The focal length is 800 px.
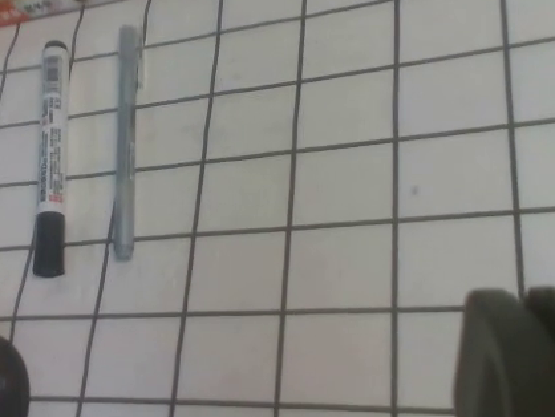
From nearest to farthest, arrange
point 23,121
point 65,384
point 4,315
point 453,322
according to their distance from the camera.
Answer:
point 453,322
point 65,384
point 4,315
point 23,121

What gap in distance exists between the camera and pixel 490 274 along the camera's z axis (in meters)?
0.324

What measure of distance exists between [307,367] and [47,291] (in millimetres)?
144

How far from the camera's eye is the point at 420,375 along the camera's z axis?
0.316 metres

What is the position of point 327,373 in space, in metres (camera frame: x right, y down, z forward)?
(0.020, 0.067, 0.330)

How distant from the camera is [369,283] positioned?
13.36 inches

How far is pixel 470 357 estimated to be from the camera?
0.116 metres

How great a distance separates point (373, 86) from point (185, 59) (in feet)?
0.363

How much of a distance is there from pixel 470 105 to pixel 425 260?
0.243ft

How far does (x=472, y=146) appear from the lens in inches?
13.75

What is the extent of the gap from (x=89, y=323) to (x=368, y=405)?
0.141m

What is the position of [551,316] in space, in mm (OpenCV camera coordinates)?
(35, 14, 106)

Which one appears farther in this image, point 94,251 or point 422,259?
point 94,251

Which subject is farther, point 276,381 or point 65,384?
point 65,384

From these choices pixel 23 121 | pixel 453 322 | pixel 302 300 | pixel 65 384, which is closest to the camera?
pixel 453 322

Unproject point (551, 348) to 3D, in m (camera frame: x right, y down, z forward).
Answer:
(0.032, 0.016, 0.098)

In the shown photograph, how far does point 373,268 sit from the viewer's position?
0.342 metres

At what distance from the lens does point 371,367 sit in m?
0.324

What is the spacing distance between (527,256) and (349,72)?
0.408 ft

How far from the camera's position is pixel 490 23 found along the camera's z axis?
37.2 centimetres

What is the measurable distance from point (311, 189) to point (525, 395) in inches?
11.08

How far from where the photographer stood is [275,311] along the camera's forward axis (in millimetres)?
349
